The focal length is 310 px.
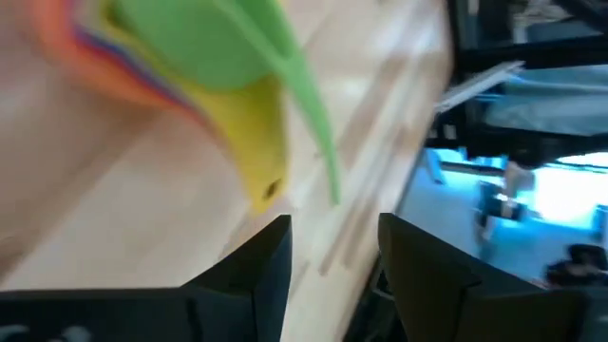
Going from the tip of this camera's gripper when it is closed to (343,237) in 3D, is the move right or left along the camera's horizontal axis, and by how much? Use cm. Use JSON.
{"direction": "right", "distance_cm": 3.2}

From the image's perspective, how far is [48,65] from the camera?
0.391 ft

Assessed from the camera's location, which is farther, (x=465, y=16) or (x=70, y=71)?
(x=465, y=16)

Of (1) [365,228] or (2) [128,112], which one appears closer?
(2) [128,112]

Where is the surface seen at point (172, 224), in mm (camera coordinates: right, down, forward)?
(-76, 29, 173)

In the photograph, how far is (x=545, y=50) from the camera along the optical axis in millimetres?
497

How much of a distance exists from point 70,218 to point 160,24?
0.312 feet

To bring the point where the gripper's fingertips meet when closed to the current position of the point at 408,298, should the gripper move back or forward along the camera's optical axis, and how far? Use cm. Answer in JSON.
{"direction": "back", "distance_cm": 2.8}

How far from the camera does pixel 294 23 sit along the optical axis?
0.234 m

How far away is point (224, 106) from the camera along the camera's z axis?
119 mm

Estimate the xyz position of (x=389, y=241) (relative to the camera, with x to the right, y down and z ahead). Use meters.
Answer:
(0.025, 0.021, 0.094)

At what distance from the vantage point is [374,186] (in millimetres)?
393

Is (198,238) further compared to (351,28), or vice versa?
(351,28)

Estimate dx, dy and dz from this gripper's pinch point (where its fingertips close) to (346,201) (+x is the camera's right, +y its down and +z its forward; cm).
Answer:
(3.4, 1.2, 23.5)

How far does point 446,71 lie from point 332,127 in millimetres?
364

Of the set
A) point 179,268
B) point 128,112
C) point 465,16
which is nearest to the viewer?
point 128,112

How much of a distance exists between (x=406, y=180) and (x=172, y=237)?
15.02 inches

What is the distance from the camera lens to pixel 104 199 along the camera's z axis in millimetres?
142

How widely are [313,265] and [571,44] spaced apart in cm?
53.0

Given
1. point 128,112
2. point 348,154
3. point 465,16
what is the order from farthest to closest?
1. point 465,16
2. point 348,154
3. point 128,112

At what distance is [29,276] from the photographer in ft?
0.405

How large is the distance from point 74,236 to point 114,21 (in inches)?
3.76

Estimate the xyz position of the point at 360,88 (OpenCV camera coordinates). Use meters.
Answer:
(0.058, -0.091, 0.331)

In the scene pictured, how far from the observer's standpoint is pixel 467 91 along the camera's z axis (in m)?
0.529

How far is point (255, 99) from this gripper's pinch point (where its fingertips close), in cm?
6.3

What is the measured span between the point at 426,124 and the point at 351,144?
0.235 m

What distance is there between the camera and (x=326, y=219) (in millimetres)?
316
